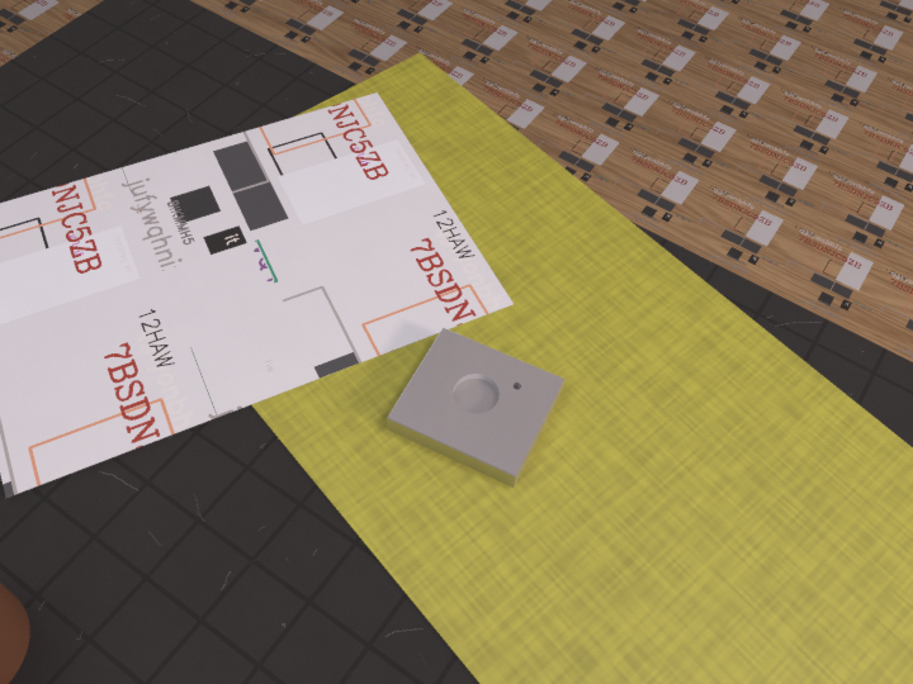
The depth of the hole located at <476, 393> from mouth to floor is 0.5 centimeters.
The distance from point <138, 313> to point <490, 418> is 21.9 centimeters.
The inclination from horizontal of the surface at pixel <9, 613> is 89 deg.
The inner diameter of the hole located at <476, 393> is 2.5 centimeters.
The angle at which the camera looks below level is 56 deg.
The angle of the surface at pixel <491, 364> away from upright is 90 deg.
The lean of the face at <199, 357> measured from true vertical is 90 deg.
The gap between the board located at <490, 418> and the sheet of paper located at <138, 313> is 0.6 centimeters.
